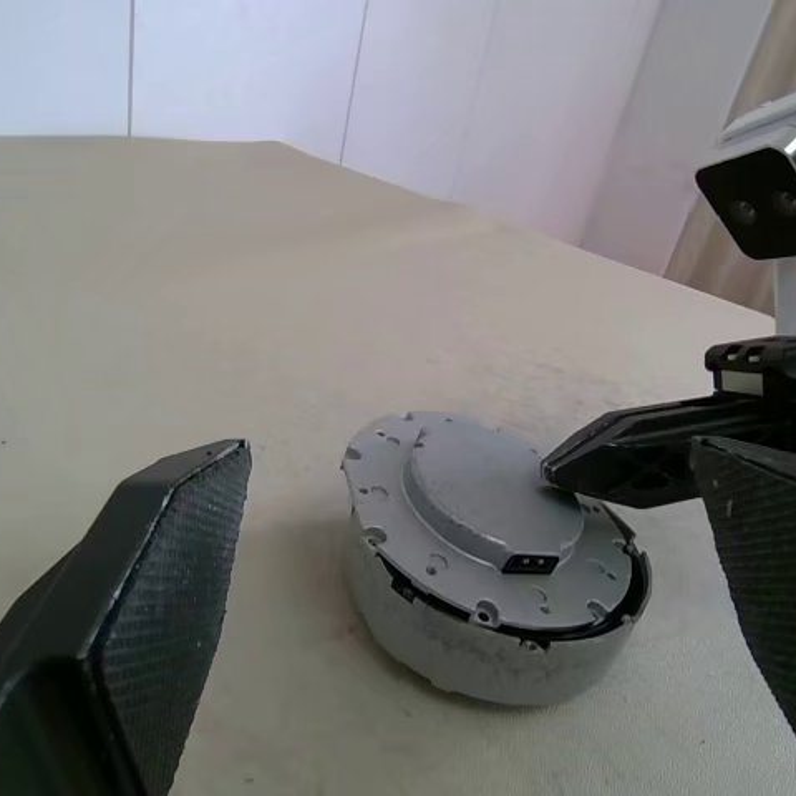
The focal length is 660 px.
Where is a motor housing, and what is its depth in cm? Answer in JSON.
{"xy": [448, 637], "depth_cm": 15.1}
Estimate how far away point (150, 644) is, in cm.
6.6
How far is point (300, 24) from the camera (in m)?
0.82
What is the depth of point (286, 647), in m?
0.17
